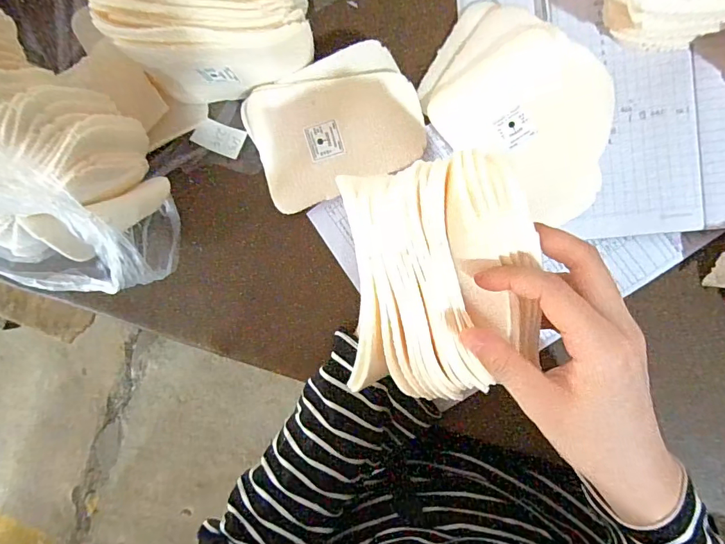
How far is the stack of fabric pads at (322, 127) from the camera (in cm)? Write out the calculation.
Opposite edges: (259, 156), (416, 91)
Actual size ≈ 14.2 cm
Apparent size = √((416 − 259)² + (156 − 91)²) = 170 px
Focal length ≈ 440 px
Depth = focal length × actual size / apparent size = 440 × 14.2 / 170 = 36.8 cm
